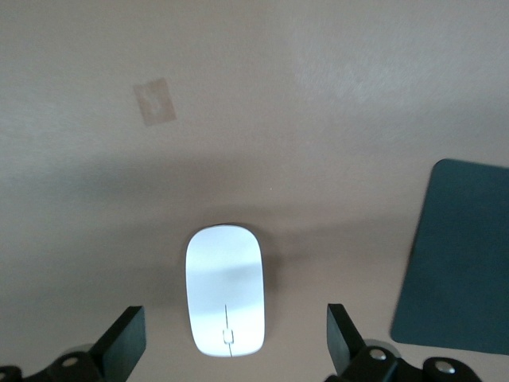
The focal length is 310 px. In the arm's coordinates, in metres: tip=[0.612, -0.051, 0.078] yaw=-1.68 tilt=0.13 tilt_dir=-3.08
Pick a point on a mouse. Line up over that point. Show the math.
Mouse: pixel (224, 290)
Where the gripper would land: (241, 257)
Gap right in the picture ≈ -0.012 m
Gap up in the picture ≈ -0.024 m
Picture right, in the arm's axes = (cos(yaw), sin(yaw)) = (cos(-1.68), sin(-1.68)) = (-0.109, -0.994)
Picture up, in the arm's axes = (-sin(yaw), cos(yaw)) = (0.994, -0.109)
Move = gap right · picture right + gap up · picture up = -0.012 · (-0.109, -0.994) + (-0.024) · (0.994, -0.109) = (-0.023, 0.015) m
Target = tip + move = (0.612, -0.051) + (-0.023, 0.015) = (0.589, -0.036) m
Length of the move = √((-0.023)² + 0.015²) = 0.027 m
Lined up before moving (within 0.02 m)? 0.027 ≥ 0.02, so no
